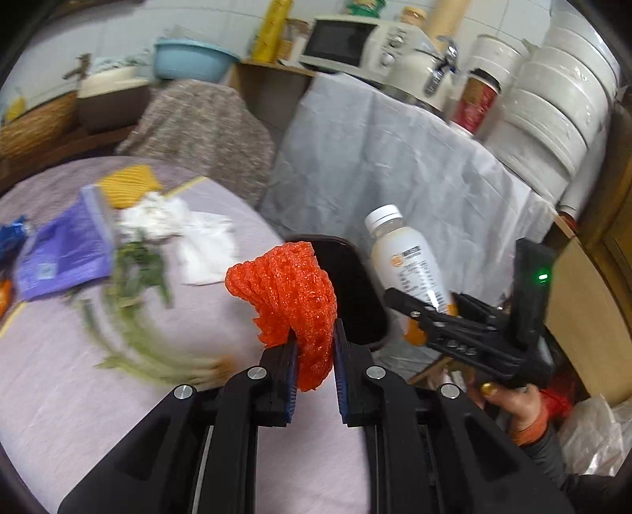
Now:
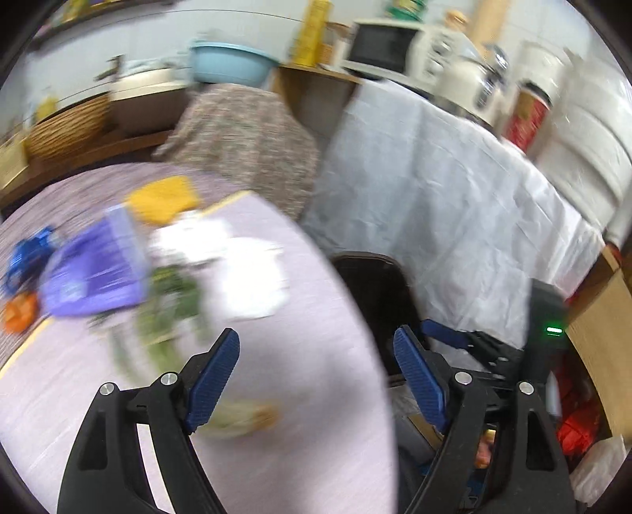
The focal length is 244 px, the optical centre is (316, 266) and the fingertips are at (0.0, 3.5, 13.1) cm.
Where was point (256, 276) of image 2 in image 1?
[212, 247]
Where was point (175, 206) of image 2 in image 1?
[139, 191]
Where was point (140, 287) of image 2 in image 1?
[109, 260]
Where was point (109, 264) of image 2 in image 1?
[79, 242]
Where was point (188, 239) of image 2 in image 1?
[151, 216]
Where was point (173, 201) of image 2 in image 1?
[137, 186]
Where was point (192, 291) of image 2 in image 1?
[155, 263]
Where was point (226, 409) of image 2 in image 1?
[187, 364]
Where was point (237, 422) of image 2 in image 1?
[197, 374]
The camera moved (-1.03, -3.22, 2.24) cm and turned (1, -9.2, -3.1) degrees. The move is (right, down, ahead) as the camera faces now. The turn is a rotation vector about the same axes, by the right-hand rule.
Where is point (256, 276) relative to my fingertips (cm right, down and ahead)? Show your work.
Match in image 1: (212, 247)
Lens distortion: too large to triangulate
Estimated depth ≈ 25.1 cm
Right of the camera = (x - centre x) * depth / focal length = (256 - 316) * 25.1 / 244 = -6.2 cm
Down from the camera = (y - centre y) * depth / focal length = (276 - 266) * 25.1 / 244 = 1.0 cm
Offset = (right, down, depth) - fingertips = (-6.2, 1.0, 25.1) - (0.0, 3.5, 13.1) = (-6.2, -2.5, 12.0) cm
Between the fingers? no
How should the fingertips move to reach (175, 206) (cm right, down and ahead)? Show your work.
Match in image 1: (139, 191)
Lens distortion: too large to triangulate
Estimated depth ≈ 27.2 cm
Right of the camera ≈ -18.4 cm
Down from the camera ≈ -7.7 cm
Offset = (right, down, depth) - fingertips = (-18.4, -7.7, 27.2) - (0.0, 3.5, 13.1) = (-18.4, -11.2, 14.1) cm
Between the fingers? no
